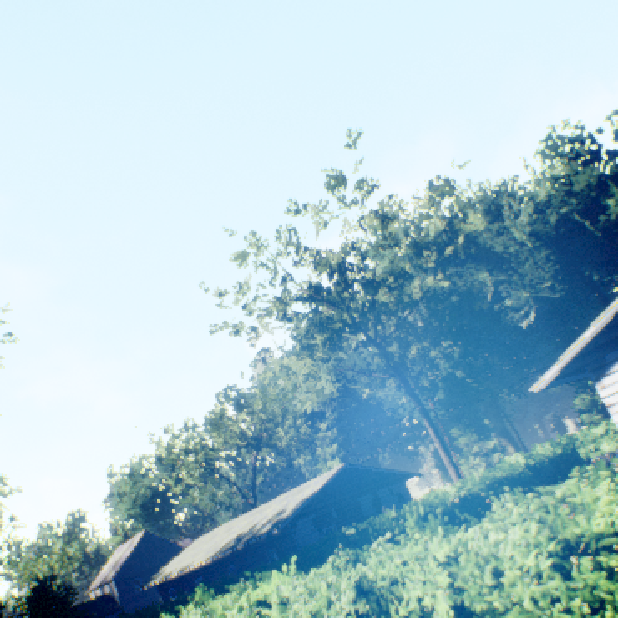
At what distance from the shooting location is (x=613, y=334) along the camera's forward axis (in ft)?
42.7

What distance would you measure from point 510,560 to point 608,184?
215 ft

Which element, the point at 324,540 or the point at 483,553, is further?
the point at 324,540

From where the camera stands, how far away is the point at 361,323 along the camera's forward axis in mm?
36810

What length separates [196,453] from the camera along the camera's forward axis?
57380 mm

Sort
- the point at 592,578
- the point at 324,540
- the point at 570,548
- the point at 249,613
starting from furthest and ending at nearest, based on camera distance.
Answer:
the point at 324,540
the point at 249,613
the point at 570,548
the point at 592,578

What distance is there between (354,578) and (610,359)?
9.49 metres

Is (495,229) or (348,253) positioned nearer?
(348,253)

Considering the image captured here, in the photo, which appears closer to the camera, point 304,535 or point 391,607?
point 391,607

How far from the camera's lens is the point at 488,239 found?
208 ft

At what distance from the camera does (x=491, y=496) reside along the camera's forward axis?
98.1ft

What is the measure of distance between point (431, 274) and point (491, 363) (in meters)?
14.0

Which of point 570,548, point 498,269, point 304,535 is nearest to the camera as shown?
point 570,548

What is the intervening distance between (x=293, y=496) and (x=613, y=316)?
2458 centimetres

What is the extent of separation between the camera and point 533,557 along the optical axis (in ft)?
15.8

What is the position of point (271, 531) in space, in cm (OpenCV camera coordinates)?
(-200, 1203, 2723)

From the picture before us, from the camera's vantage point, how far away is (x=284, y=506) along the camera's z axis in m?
31.4

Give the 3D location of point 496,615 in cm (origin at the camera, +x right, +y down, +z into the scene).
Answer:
(194, 316, 506)

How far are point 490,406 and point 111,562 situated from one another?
5787 centimetres

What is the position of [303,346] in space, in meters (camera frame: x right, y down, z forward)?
(-0.44, 3.32, 43.34)

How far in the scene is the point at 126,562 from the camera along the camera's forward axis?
6188 centimetres

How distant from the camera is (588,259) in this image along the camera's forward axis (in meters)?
66.7

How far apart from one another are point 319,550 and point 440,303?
2127cm
